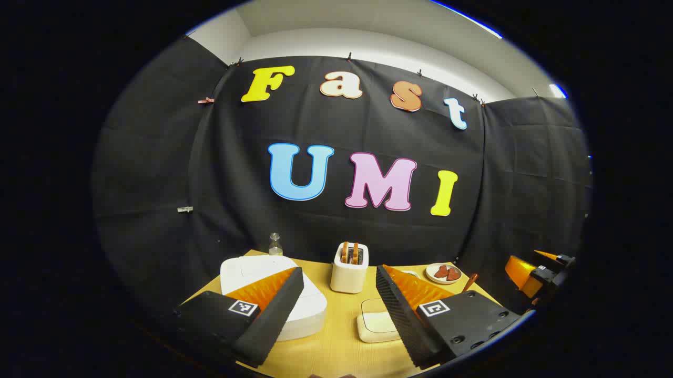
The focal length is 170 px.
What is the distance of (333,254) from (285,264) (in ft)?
1.252

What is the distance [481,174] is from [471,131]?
0.994 ft

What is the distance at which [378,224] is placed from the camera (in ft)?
2.571

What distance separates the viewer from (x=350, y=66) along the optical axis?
2.408 ft

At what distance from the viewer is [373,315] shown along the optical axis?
1.281 feet

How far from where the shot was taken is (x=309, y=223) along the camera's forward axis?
808 millimetres

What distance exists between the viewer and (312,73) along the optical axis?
737 mm

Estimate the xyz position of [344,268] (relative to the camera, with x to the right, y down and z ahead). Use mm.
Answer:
(18, 292, 521)

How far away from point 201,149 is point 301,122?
0.617m

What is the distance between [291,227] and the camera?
807 mm

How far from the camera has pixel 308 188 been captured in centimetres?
79.7

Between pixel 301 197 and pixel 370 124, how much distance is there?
0.543 metres

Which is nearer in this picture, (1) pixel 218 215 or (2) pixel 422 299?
(2) pixel 422 299

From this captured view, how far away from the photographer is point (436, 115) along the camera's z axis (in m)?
0.749

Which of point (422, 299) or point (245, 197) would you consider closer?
point (422, 299)

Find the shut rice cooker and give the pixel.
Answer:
[263, 273]

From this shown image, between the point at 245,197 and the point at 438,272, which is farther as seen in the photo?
the point at 245,197

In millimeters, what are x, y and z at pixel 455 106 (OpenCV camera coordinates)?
(728, -619, 726)
